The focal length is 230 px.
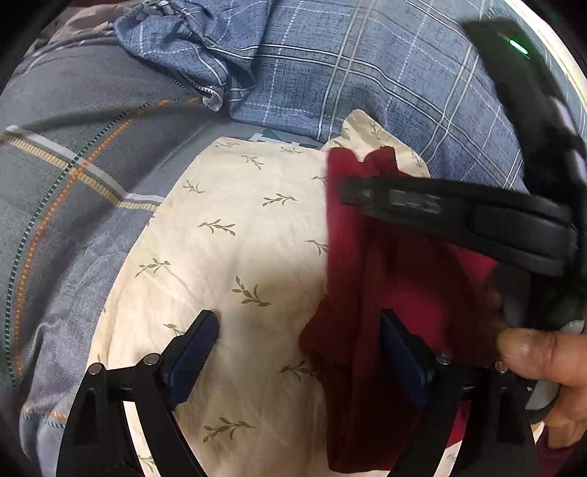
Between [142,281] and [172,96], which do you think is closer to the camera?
[142,281]

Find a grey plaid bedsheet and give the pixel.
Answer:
[73, 165]

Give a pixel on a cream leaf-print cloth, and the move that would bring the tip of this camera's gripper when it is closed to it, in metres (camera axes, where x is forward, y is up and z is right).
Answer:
(228, 257), offset (0.011, 0.031, -0.043)

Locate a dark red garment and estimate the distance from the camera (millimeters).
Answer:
(352,293), 128 millimeters

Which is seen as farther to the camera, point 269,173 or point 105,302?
point 269,173

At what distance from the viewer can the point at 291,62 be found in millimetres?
217

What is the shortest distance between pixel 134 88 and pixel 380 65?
0.914 feet

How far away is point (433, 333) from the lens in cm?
11.0

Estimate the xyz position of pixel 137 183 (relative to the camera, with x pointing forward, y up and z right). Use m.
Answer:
(0.170, 0.063, -0.149)

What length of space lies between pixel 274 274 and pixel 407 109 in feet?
0.86

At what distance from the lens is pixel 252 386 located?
103 mm

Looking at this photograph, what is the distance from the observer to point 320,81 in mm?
228

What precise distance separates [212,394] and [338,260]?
0.359 feet

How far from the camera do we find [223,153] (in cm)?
20.7

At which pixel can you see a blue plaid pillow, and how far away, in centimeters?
[367, 73], 20.4 centimeters

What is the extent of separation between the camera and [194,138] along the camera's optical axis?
0.742ft

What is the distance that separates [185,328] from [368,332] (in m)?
0.10

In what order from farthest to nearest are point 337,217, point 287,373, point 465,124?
point 465,124, point 337,217, point 287,373

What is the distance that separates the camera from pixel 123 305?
11.1 centimetres

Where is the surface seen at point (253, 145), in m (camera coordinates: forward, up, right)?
(0.227, 0.115, -0.045)

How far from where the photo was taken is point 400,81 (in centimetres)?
20.5
